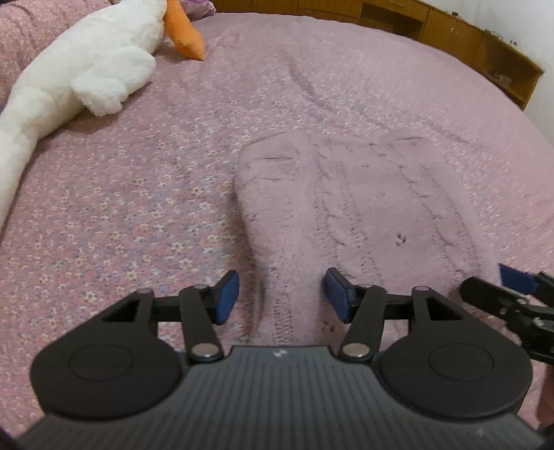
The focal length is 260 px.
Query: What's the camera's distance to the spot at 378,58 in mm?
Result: 654
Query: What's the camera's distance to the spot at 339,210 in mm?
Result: 201
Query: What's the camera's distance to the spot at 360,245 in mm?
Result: 172
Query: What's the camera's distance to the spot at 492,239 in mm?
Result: 260
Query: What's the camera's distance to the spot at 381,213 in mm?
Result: 191
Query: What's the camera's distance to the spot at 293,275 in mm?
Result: 155
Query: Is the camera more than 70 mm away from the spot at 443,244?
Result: Yes.
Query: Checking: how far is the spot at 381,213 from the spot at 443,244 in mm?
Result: 56
